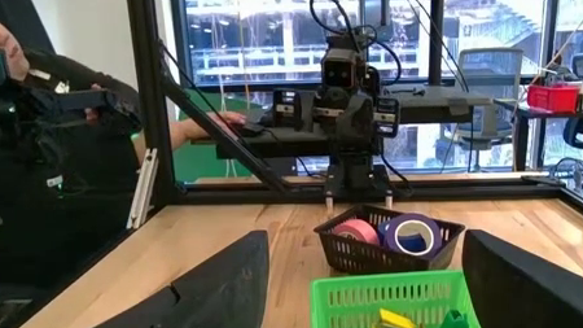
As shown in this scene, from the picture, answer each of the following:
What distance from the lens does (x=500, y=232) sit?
59.4 centimetres

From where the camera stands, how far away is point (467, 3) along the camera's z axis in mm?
3129

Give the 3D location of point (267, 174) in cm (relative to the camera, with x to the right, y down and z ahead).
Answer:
(-4.3, 2.0, 79.4)

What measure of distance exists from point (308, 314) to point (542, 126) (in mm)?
2787

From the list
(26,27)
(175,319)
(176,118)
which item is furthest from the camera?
(26,27)

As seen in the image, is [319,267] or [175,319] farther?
[319,267]

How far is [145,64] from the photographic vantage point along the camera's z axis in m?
0.74

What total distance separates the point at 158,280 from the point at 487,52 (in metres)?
3.18

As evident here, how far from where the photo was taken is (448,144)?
2854mm

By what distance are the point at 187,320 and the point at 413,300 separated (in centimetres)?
36.6

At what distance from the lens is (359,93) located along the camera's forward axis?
57.6 cm

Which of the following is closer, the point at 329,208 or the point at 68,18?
the point at 329,208

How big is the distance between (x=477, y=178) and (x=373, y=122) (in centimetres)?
36.4

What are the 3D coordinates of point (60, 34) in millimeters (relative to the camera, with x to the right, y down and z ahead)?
(-1574, -886, 3042)

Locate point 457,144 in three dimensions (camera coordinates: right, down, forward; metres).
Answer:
(1.166, -0.137, 2.834)

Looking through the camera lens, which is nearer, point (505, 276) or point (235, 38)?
point (505, 276)

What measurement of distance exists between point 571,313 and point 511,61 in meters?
3.48

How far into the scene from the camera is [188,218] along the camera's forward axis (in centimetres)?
72.8

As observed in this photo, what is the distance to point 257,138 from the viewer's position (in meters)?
1.00

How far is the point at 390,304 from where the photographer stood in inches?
15.29

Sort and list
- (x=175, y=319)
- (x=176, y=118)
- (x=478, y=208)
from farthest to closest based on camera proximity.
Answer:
(x=176, y=118) > (x=478, y=208) > (x=175, y=319)

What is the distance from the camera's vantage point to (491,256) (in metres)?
0.09

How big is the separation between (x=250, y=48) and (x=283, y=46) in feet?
0.85
